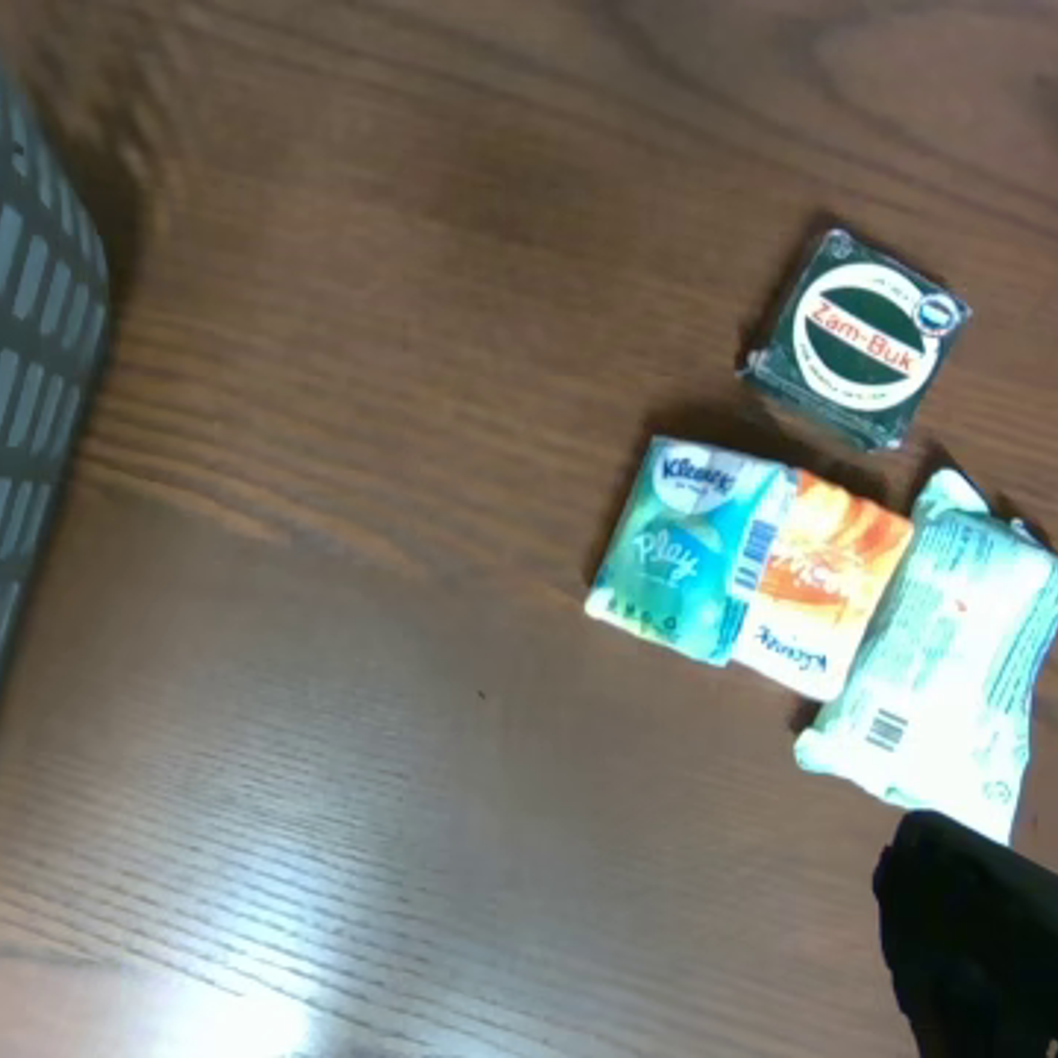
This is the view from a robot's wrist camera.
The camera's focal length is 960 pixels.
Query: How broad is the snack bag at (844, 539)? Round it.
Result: about 4 cm
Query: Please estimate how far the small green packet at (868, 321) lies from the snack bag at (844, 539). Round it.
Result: about 8 cm
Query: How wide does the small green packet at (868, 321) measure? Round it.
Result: about 6 cm
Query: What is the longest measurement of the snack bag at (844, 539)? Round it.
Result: about 7 cm
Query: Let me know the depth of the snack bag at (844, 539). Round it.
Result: about 35 cm
